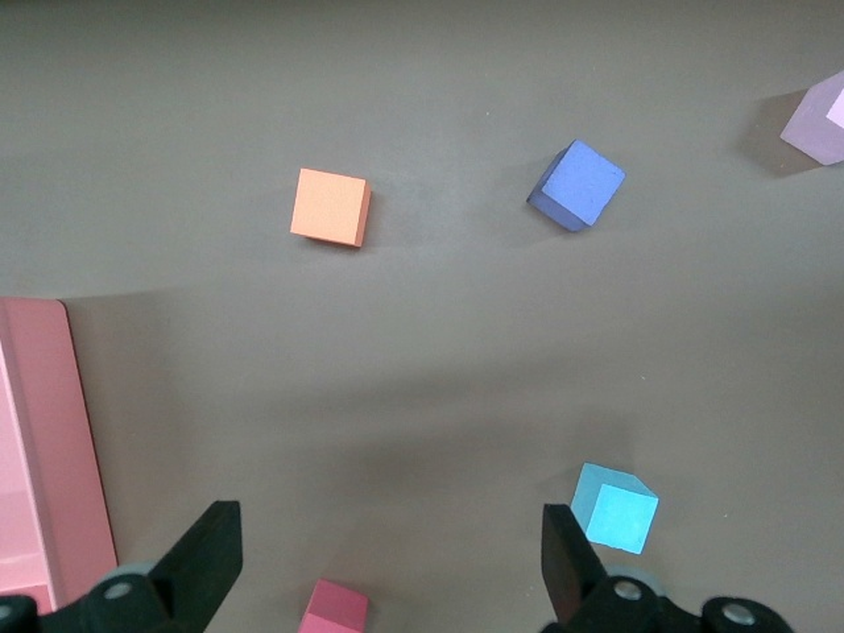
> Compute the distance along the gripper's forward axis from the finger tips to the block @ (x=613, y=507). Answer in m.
Close to 0.326 m.
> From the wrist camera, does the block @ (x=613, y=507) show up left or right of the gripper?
Pretty sure it's right.
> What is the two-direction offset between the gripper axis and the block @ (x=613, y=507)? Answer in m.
It's 0.195 m to the right and 0.150 m down in the gripper's frame.
